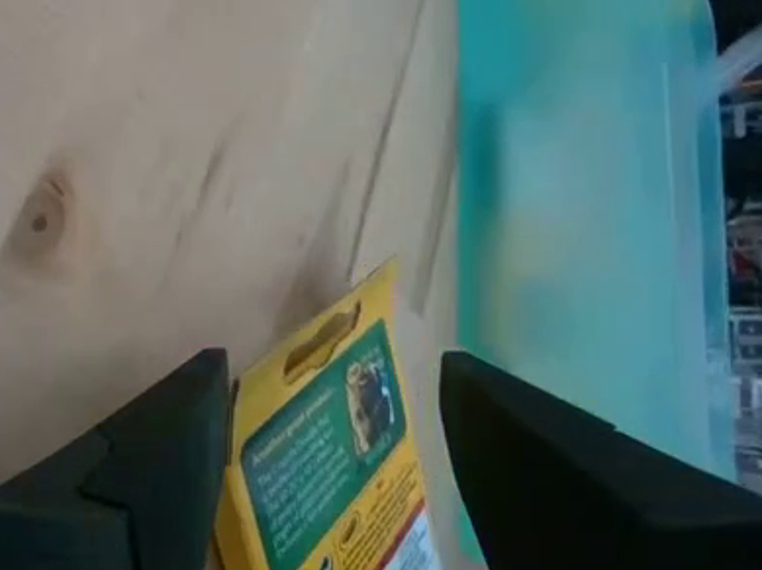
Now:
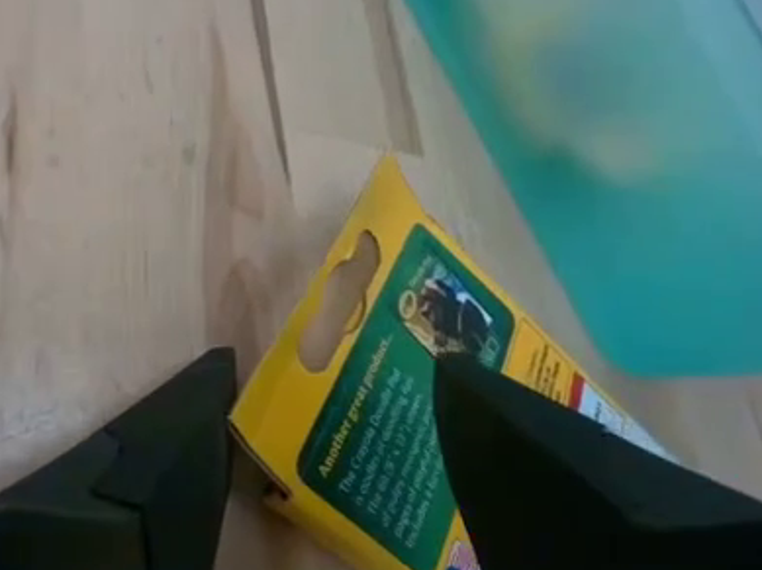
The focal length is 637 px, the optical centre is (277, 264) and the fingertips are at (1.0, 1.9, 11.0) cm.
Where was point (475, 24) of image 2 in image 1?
[500, 245]
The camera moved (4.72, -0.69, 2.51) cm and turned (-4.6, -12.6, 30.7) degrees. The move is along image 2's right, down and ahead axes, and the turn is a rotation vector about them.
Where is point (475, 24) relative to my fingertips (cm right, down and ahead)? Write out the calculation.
Same point in image 1: (500, 245)
Lens distortion: small
Corrected for the turn = (500, 245) rotated by (4.6, 12.6, -30.7) degrees = (608, 27)
Disparity in x = 608 − 475 = 133 px
Pixels from centre = 608 − 277 = 331 px
Depth = (focal length × move right − pixels from centre × move ahead) / disparity = (637 × 4.72 − 331 × 2.51) / 133 = (3006.64 − 830.81) / 133 = 2175.83 / 133 = 16.4 cm
Right of the camera = (x − centre x) × depth / focal length = (475 − 277) × 16.4 / 637 = 5.1 cm
Down from the camera = (y − centre y) × depth / focal length = (24 − 264) × 16.4 / 637 = -6.2 cm
From the fingertips = (right, down, depth) − fingertips = (5.1, -6.2, 16.4) − (1.0, 1.9, 11.0) = (4.1, -8.1, 5.4) cm
Between the fingers? no
